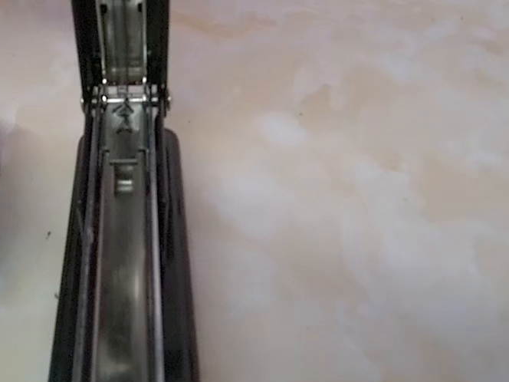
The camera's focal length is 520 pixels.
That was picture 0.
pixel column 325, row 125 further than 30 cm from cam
no
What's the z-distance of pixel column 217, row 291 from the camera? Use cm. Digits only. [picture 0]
13.7
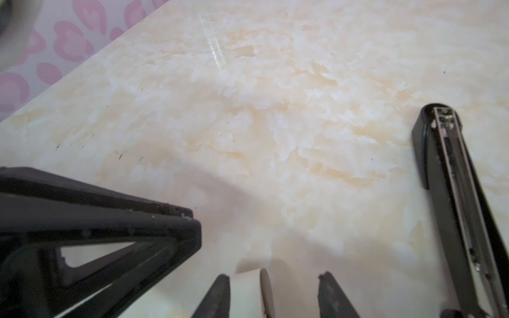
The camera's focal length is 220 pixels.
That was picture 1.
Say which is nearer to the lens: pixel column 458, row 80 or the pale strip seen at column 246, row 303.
pale strip seen at column 246, row 303
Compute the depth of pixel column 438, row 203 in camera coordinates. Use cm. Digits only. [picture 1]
14.3
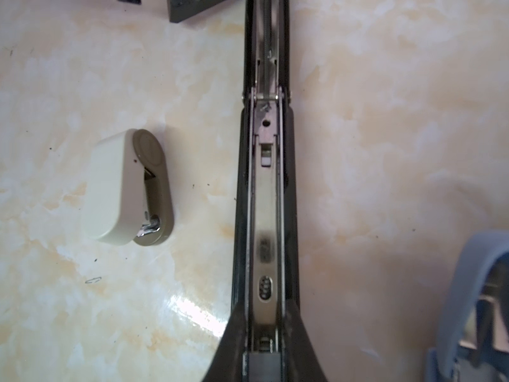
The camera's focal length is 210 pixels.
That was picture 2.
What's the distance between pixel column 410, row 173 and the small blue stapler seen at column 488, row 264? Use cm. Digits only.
5.6
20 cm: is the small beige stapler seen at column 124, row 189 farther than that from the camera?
no
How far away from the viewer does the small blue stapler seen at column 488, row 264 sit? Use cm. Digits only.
6.5
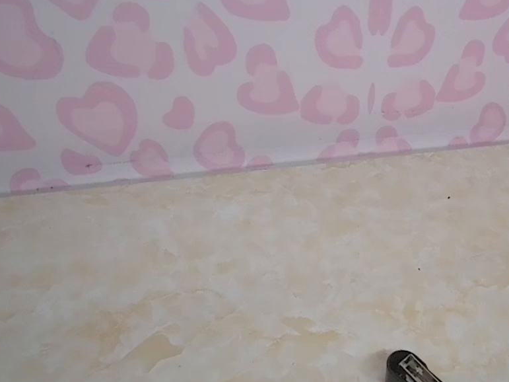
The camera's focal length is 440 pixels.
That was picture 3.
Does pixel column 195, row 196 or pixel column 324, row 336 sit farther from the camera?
pixel column 195, row 196
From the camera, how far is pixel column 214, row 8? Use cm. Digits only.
49.7
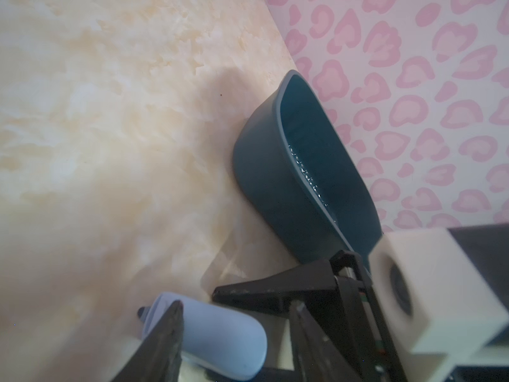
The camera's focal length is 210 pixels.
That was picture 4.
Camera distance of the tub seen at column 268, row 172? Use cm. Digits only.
18.2
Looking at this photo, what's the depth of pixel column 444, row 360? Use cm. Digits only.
7.9
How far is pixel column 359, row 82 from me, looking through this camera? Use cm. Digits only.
54.2
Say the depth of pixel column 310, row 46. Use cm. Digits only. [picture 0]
20.6
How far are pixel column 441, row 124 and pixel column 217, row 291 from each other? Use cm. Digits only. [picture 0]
9.3
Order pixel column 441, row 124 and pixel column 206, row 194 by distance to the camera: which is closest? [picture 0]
pixel column 206, row 194
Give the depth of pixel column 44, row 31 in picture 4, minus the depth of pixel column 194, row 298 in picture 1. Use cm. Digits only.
-4.8
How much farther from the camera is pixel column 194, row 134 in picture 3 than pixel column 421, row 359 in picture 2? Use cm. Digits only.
46.3
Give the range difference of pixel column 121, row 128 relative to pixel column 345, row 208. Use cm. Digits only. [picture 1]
11.2
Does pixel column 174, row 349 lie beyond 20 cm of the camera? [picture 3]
yes
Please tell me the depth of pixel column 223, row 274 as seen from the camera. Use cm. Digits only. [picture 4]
16.2
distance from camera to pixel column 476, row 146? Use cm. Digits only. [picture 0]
18.0
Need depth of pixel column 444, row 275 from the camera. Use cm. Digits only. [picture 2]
10.0
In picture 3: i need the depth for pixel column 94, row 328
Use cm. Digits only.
38.2
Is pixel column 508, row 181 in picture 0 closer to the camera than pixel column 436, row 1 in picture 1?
yes
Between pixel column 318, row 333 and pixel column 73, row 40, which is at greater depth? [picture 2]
pixel column 73, row 40
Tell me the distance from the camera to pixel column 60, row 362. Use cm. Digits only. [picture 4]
8.1
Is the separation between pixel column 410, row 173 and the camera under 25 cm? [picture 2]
yes
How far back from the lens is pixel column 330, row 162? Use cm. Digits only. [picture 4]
31.2
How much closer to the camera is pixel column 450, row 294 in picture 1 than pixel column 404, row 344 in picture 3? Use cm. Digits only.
21.1
